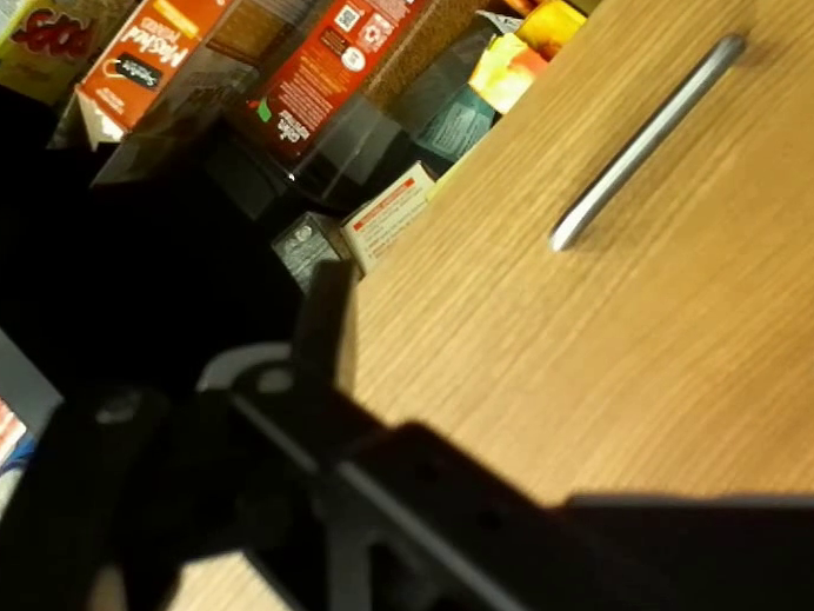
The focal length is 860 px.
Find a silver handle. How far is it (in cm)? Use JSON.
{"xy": [724, 54], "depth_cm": 29.6}
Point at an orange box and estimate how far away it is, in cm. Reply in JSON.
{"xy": [227, 1], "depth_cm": 48.5}
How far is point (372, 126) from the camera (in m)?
0.538
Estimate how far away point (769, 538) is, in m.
0.089
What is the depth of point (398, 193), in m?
0.536
